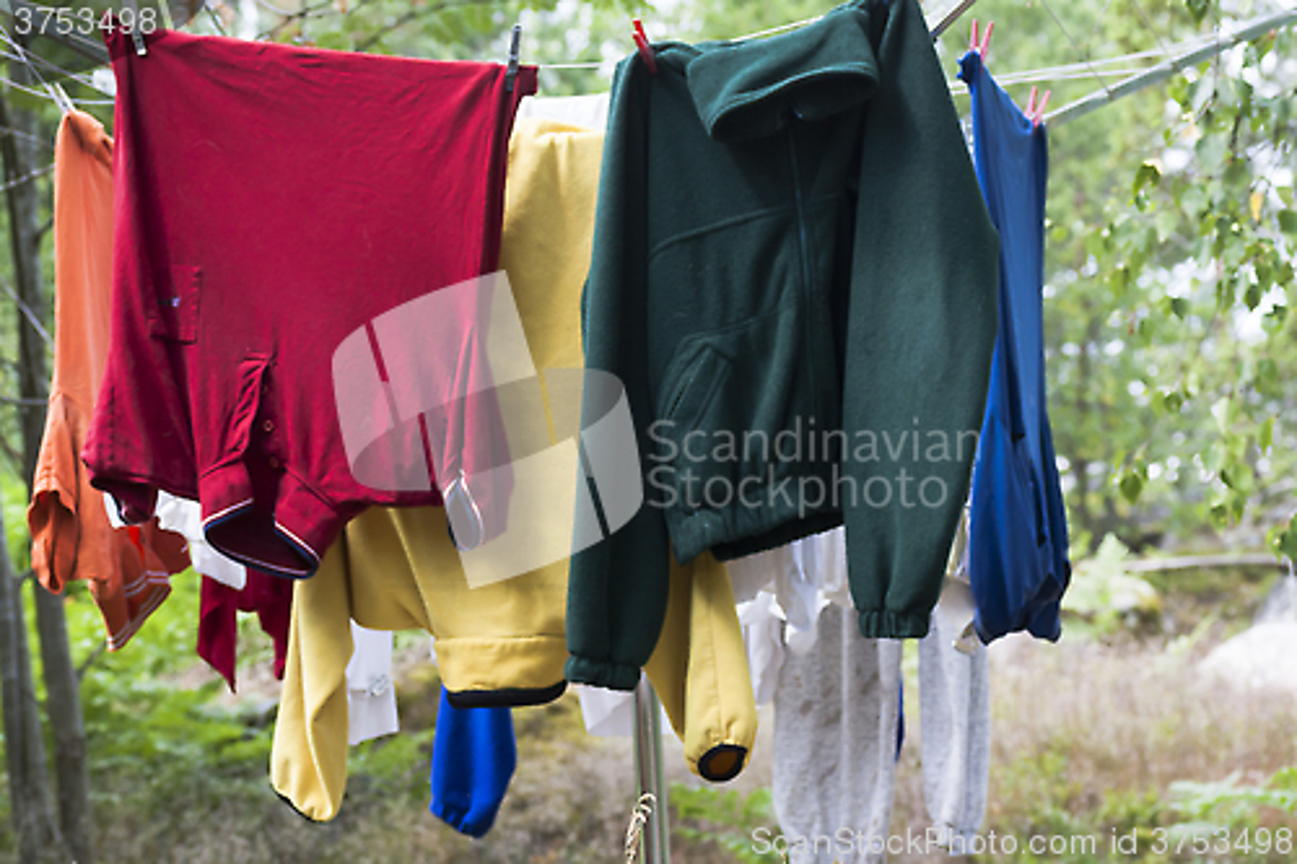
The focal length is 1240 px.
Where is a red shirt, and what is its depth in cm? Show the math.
Location: (276, 265)
Edges: (208, 535), (354, 58)
Apparent span = sqrt((354 - 208)**2 + (535 - 58)**2) = 499 px
Physical span ~ 52.6 cm
Distance from the camera = focal length * physical span / apparent span = 1240 * 52.6 / 499 = 130.7 cm
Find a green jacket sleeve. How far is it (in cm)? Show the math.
Location: (618, 351)
Edges: (613, 688), (634, 55)
Apparent span = sqrt((634 - 613)**2 + (688 - 55)**2) = 633 px
Physical span ~ 64.1 cm
Distance from the camera = focal length * physical span / apparent span = 1240 * 64.1 / 633 = 125.6 cm
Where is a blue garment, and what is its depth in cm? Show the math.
Location: (1018, 390)
Edges: (976, 53), (1023, 629)
Apparent span = sqrt((1023 - 976)**2 + (629 - 53)**2) = 578 px
Physical span ~ 63.5 cm
Distance from the camera = focal length * physical span / apparent span = 1240 * 63.5 / 578 = 136.2 cm
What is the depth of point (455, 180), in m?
1.311
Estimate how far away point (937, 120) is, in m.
1.214
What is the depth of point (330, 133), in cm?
132.0
